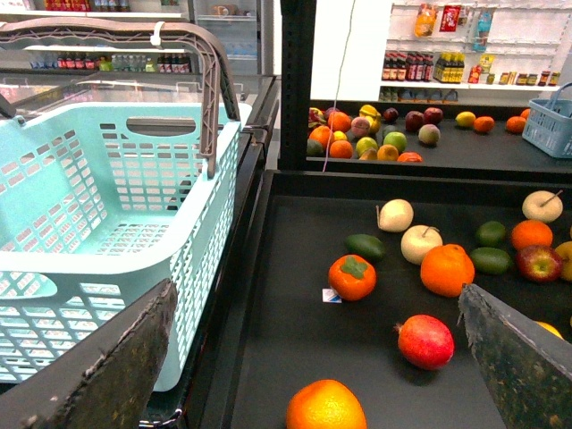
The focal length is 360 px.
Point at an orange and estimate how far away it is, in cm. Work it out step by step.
Location: (325, 407)
Opposite edges: (289, 403), (360, 403)
Apparent size = 360 − 289 = 71 px
True size ≈ 9.0 cm
Depth = focal length × true size ÷ apparent size = 360 × 9.0 ÷ 71 = 45.6 cm
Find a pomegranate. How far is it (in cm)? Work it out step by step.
Location: (425, 340)
Opposite edges: (402, 355), (449, 329)
Apparent size = √((449 − 402)² + (355 − 329)²) = 54 px
True size ≈ 8.0 cm
Depth = focal length × true size ÷ apparent size = 360 × 8.0 ÷ 54 = 53.3 cm
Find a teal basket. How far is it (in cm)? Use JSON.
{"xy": [106, 223], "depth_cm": 57.1}
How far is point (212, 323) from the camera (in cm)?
43.1
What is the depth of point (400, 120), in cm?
170.8
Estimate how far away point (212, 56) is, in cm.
30.1
